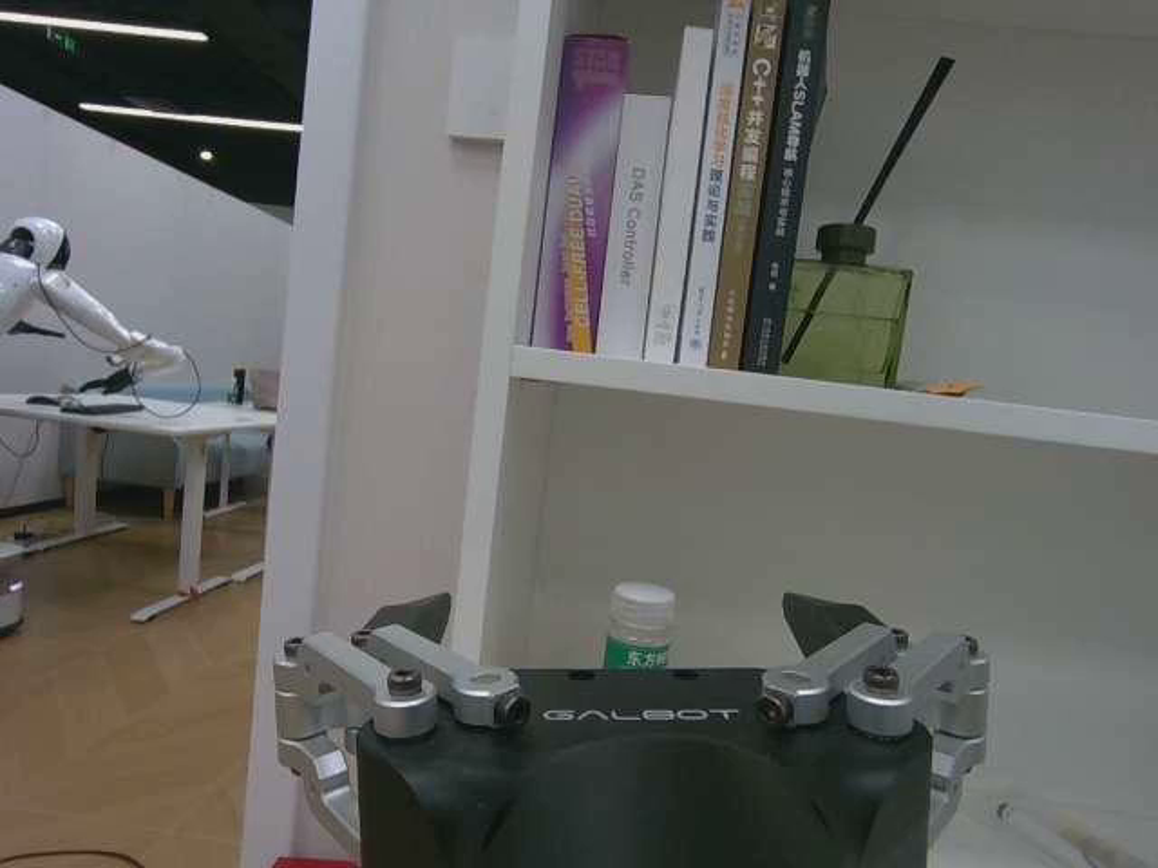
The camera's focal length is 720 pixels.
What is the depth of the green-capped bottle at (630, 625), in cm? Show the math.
Actual span ≈ 3.7 cm
Endpoints: (610, 623), (669, 630)
Span in the image = √((669 - 610)² + (630 - 623)²) = 59 px
Distance = focal length · actual span / span in the image = 720 · 3.7 / 59 = 45.2 cm
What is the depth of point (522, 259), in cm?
40.8
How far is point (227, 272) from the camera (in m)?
4.752
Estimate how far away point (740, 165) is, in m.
0.441
